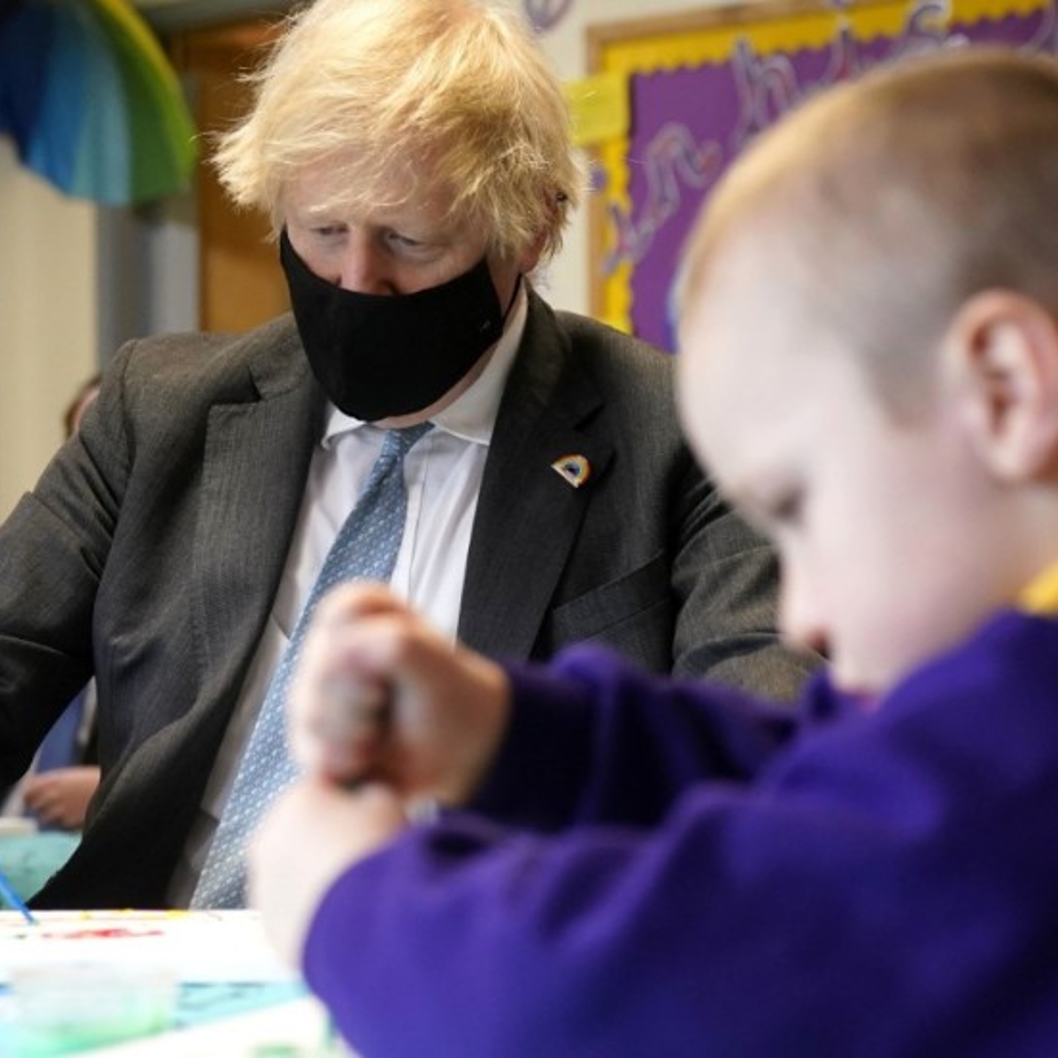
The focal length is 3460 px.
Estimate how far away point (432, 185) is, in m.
2.590
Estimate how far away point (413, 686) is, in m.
1.665
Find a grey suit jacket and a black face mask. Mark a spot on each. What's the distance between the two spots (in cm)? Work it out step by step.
Grey suit jacket: at (223, 538), depth ≈ 264.0 cm
Black face mask: at (390, 336), depth ≈ 259.6 cm
Gap in the image plane ≈ 19.9 cm
Depth gap = 264.0 − 259.6 = 4.4 cm
Total distance = √(gap in the image plane² + depth gap²) = √(19.9² + 4.4²) = 20.4 cm
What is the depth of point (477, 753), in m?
1.705
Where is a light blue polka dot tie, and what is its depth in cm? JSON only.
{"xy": [267, 738], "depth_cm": 256.1}
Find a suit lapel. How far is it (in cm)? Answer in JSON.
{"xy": [252, 505], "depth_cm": 264.8}
